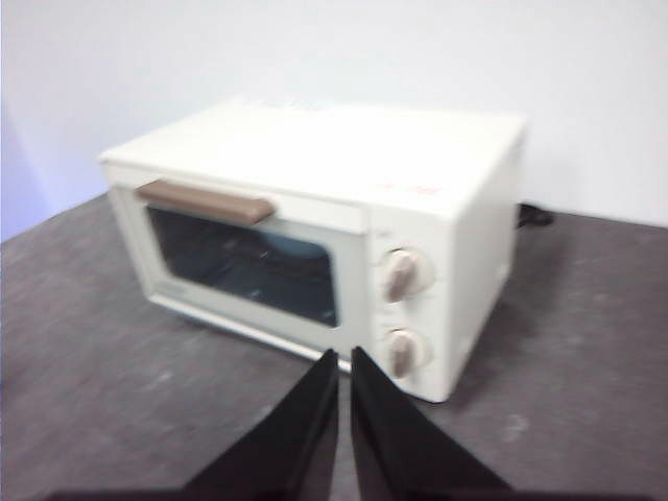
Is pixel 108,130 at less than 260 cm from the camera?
yes
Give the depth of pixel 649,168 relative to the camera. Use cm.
about 61.1 cm
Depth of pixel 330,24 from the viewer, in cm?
about 71.0 cm
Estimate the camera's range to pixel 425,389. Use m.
about 0.389 m
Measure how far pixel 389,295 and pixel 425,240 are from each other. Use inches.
about 1.9 in
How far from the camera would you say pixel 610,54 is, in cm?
about 56.7 cm
